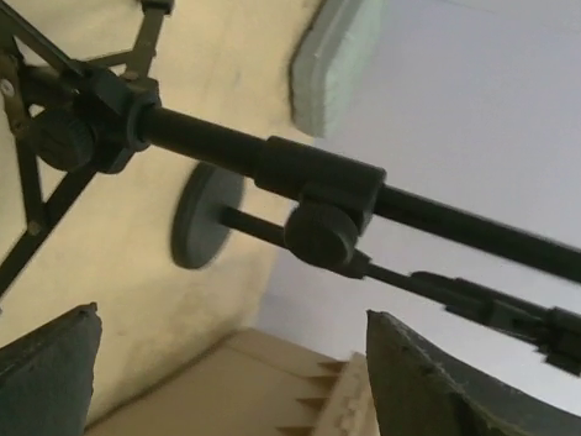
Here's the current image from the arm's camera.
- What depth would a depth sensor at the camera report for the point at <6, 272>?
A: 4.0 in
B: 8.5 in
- B
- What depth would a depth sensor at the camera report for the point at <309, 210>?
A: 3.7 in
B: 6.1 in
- B
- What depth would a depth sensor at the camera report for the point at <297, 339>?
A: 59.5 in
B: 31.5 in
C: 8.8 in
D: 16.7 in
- B
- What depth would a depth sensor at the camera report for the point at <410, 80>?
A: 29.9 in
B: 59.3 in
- A
